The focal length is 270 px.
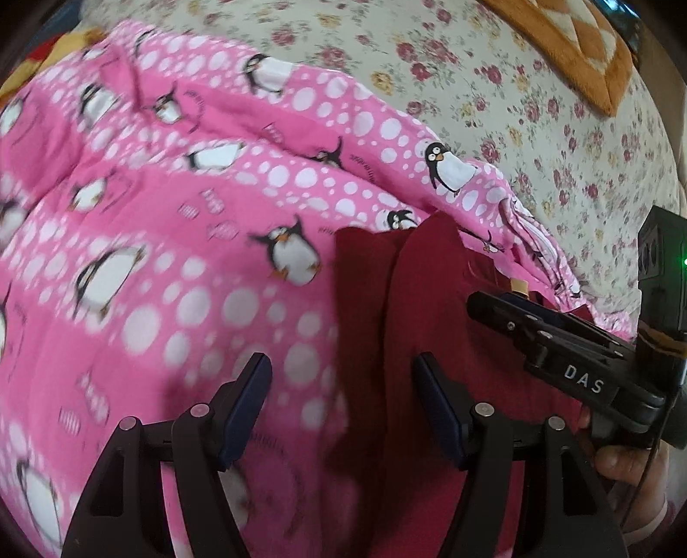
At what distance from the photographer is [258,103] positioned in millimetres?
200

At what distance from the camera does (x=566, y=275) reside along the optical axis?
289 millimetres

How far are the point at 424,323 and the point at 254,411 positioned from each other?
0.084m

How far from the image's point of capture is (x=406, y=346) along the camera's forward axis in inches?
4.37

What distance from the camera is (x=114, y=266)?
4.17 inches

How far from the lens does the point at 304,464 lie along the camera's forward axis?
9.9 centimetres

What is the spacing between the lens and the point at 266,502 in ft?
0.269

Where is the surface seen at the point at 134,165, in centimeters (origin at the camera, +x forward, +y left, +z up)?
(16.0, 17.8, 9.9)

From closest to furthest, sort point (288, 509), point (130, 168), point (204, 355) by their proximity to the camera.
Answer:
1. point (288, 509)
2. point (204, 355)
3. point (130, 168)

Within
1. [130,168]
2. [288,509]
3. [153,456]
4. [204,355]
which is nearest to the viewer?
[153,456]

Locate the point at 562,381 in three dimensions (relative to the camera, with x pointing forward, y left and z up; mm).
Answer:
(79, -94, -43)

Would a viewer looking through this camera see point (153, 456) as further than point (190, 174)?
No

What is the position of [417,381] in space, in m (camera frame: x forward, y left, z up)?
(0.098, -0.030, -0.041)

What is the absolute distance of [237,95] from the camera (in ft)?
0.638

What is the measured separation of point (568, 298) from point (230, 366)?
18.18 inches

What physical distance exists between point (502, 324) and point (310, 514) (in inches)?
5.55

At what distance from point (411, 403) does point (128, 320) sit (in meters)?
0.136

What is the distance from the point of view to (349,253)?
16.6cm

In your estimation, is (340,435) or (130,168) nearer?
(340,435)

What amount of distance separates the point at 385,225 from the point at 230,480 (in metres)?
0.207

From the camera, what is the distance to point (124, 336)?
0.093 meters

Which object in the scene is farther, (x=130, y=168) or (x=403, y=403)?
(x=130, y=168)

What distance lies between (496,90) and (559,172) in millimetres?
148
